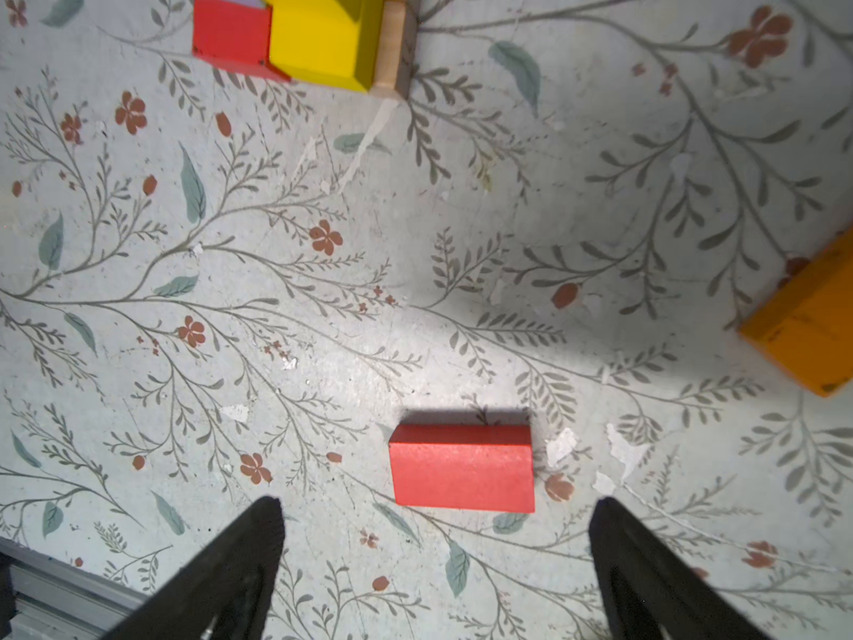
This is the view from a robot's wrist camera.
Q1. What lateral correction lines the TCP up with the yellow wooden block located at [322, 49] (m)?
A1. Roughly 0.033 meters left for the yellow wooden block located at [322, 49].

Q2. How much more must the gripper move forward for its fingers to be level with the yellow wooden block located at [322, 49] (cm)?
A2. About 7.1 centimeters along the axis.

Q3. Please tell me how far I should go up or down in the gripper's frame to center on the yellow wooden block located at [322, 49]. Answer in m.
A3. The up/down move of the end effector in its own frame that lines it up with the yellow wooden block located at [322, 49] is 0.105 meters up.

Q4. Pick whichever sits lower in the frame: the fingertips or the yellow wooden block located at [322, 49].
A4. In the frame, the fingertips appear lower than the yellow wooden block located at [322, 49].

